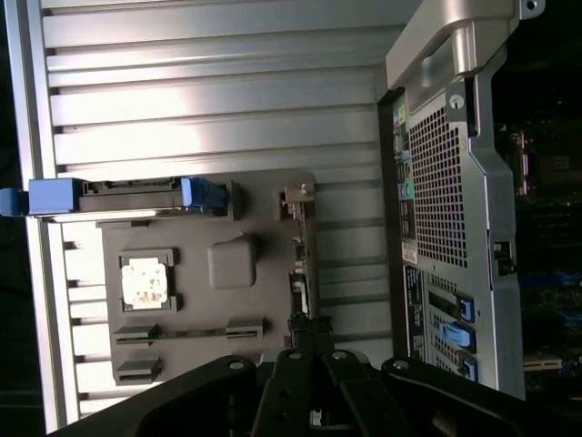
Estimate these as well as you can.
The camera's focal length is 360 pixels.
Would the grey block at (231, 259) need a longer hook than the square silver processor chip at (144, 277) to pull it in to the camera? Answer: No.
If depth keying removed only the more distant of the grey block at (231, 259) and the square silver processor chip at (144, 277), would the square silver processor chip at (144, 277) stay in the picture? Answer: No.
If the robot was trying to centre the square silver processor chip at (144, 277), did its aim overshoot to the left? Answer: No.
